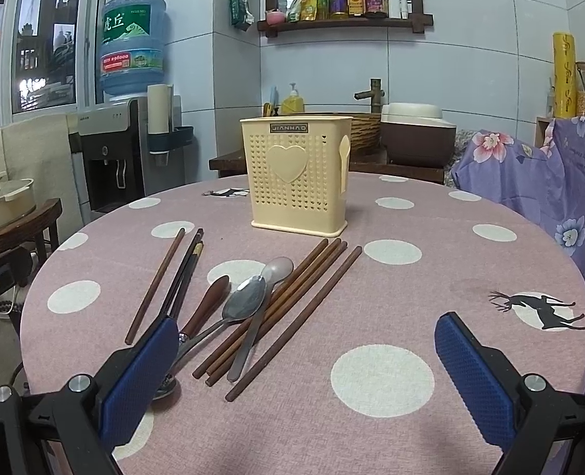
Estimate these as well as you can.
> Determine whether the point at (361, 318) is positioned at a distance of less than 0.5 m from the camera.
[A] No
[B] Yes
[B]
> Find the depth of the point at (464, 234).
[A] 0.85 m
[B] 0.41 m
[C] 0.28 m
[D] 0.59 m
[B]
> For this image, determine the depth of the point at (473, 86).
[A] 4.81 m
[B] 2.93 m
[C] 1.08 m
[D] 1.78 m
[C]
